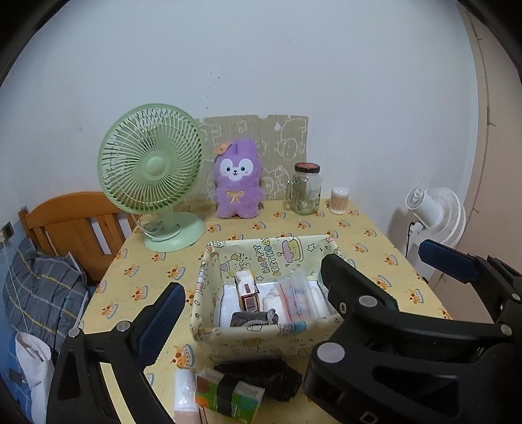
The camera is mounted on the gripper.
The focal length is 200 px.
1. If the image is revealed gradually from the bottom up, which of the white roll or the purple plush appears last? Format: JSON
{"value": "the purple plush"}
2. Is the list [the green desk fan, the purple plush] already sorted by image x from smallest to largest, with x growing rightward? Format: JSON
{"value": "yes"}
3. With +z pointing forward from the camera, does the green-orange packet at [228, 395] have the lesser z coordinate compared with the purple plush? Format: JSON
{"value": "yes"}
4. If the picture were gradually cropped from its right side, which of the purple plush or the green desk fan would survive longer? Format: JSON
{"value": "the green desk fan"}
